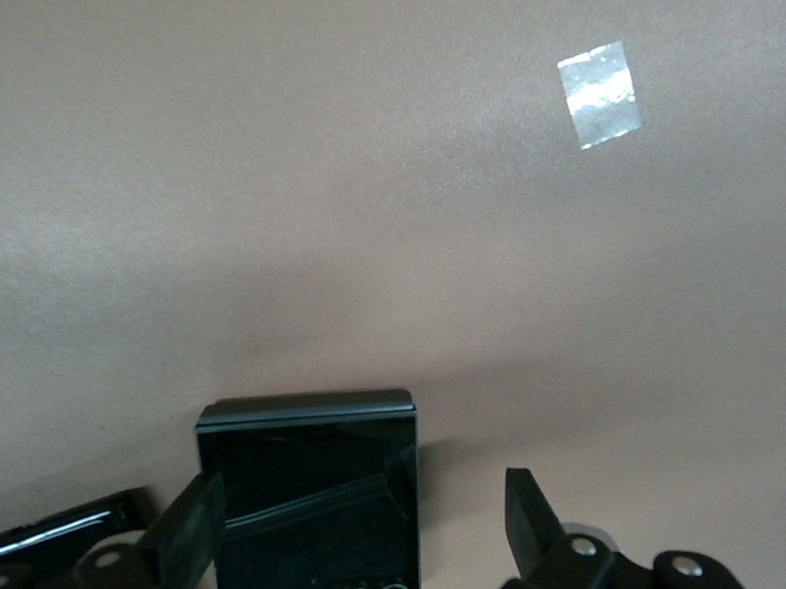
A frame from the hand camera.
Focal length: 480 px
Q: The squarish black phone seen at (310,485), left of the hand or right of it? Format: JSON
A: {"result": "left"}
